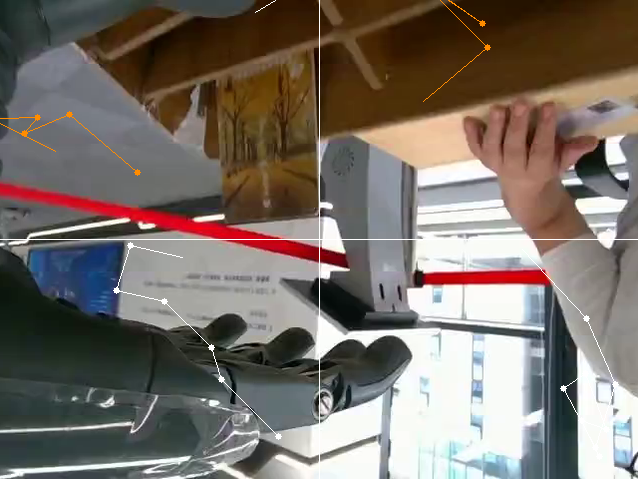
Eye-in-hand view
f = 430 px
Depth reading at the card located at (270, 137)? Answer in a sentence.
The depth is 0.18 m.
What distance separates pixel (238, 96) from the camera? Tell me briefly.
0.19 m, roughly.
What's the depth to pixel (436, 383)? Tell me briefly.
Somewhere near 3.78 m.
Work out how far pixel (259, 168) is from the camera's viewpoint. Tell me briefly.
Estimated at 0.18 m.
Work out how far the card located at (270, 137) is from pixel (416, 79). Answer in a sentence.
It's about 0.06 m.
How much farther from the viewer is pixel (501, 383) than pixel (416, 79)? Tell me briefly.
Around 3.32 m, I think.
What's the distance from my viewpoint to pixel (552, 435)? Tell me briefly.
Roughly 2.76 m.
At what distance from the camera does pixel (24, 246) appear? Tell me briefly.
6.15 m or so.
